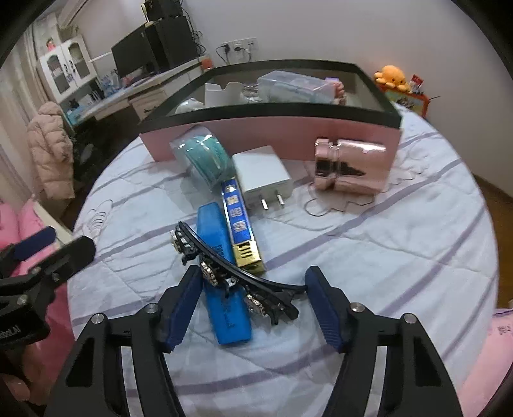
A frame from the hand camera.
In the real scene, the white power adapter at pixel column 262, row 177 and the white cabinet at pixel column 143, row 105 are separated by 117.9 cm, point to point.
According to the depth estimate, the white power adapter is 14.9 cm from the camera.
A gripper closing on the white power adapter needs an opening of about 3.8 cm.
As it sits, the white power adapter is 1.8 cm tall.
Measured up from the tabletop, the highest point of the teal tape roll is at 4.5 cm.
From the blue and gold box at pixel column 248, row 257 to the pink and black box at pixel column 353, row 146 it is 10.7 cm.
